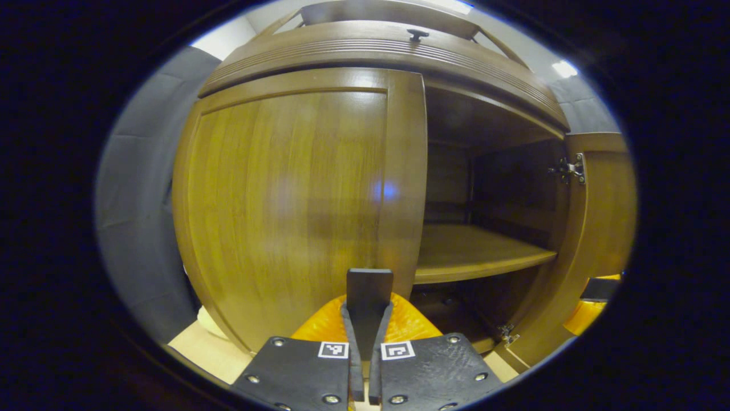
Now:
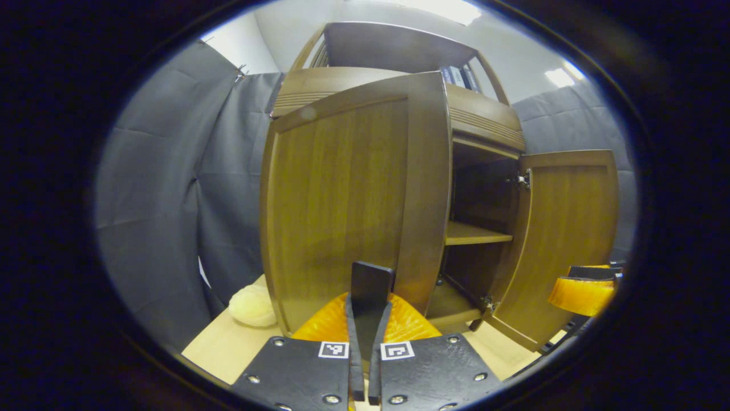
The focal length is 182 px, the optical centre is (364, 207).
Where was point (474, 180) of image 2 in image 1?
[502, 169]
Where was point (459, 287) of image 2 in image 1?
[474, 309]
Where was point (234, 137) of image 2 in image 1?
hidden
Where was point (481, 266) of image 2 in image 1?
[506, 289]
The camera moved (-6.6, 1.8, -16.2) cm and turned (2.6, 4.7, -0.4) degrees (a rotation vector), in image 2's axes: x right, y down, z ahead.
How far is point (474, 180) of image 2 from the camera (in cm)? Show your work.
Same point in image 1: (502, 169)
Lens distortion: too large to triangulate
Depth by eye ≈ 53.9 cm
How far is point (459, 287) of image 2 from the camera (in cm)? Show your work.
Same point in image 1: (474, 309)
Lens distortion: too large to triangulate
Depth by eye ≈ 54.9 cm
